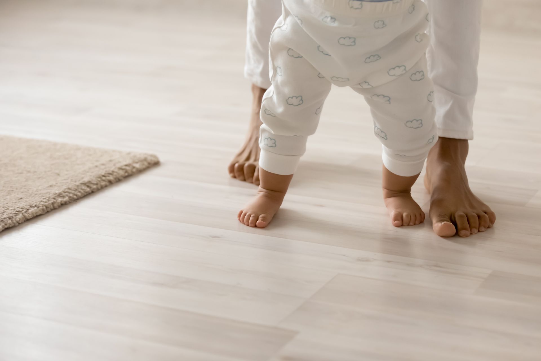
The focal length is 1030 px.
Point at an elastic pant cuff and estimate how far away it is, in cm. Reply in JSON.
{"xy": [403, 166], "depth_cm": 181.7}
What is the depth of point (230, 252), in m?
1.70
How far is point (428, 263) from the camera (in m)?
1.66
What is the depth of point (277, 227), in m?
1.80
